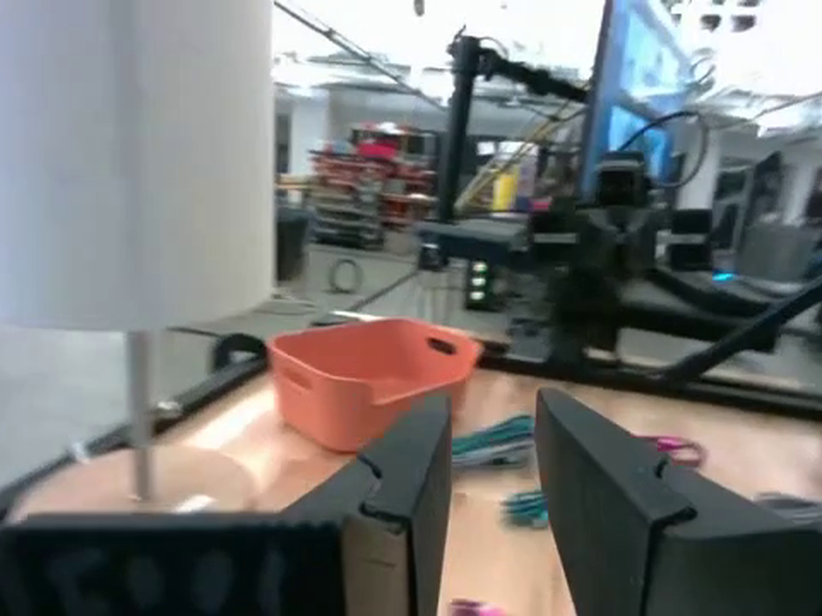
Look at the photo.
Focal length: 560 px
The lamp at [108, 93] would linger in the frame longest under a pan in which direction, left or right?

left

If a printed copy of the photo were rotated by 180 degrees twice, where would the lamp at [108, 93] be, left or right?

left

